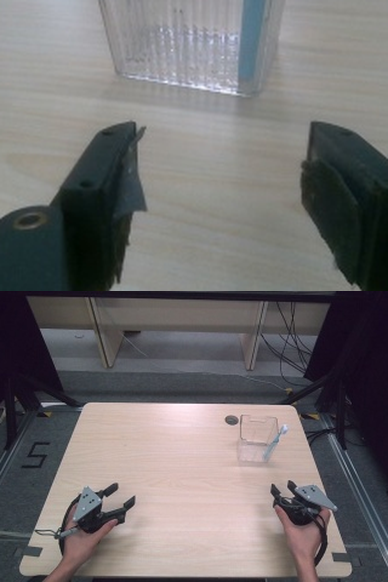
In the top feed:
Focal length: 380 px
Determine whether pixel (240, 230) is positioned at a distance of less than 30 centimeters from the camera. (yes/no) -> Yes
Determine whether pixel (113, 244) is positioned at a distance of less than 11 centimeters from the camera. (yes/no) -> Yes
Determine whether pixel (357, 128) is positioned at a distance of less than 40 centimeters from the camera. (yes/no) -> Yes
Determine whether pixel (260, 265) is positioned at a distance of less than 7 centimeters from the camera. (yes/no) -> No
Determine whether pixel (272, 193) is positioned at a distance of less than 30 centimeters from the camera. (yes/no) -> Yes
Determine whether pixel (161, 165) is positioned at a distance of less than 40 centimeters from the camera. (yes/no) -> Yes
